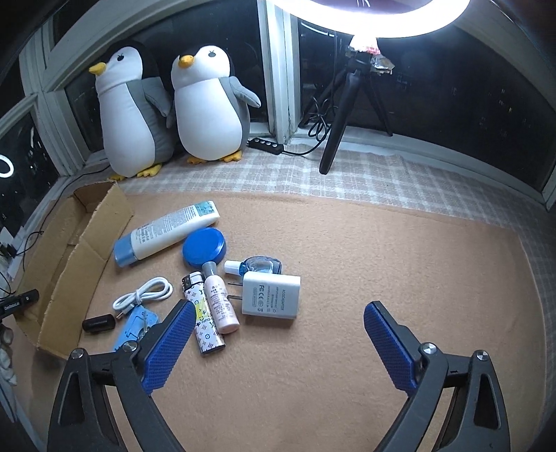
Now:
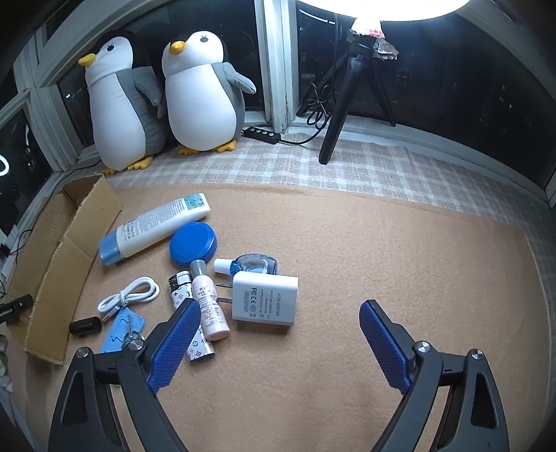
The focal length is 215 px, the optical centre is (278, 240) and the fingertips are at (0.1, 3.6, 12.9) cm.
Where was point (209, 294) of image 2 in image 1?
[220, 292]
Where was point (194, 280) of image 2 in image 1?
[206, 280]
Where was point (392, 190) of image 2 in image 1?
[387, 197]
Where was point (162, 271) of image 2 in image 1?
[175, 271]
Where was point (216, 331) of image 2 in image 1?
[227, 324]
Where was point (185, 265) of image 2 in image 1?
[198, 266]
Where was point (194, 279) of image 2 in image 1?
[206, 279]
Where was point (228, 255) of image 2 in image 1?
[237, 257]
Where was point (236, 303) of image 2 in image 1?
[245, 299]
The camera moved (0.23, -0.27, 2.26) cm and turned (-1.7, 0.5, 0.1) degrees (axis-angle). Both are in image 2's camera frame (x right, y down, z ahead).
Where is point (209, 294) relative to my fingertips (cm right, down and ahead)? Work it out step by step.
In image 1: (220, 292)
Lens distortion: small
Corrected for the turn = (220, 292) rotated by (1.7, -0.5, -0.1) degrees = (218, 286)
Disparity in x = 218 - 209 = 9 px, too small to triangulate
Depth by eye ≈ 16.3 cm
Right of the camera ≈ -5.6 cm
Down from the camera ≈ 4.3 cm
Offset = (right, down, depth) - fingertips = (-5.6, 4.3, 16.3) - (0.1, 3.6, 12.9) = (-5.7, 0.7, 3.4) cm
Would closing now pinch that exact spot? no
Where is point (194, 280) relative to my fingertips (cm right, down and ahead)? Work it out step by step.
In image 1: (206, 280)
Lens distortion: too large to triangulate
Depth by eye ≈ 17.2 cm
Right of the camera ≈ -7.2 cm
Down from the camera ≈ 3.4 cm
Offset = (right, down, depth) - fingertips = (-7.2, 3.4, 17.2) - (0.1, 3.6, 12.9) = (-7.3, -0.2, 4.3) cm
Would closing now pinch that exact spot? no
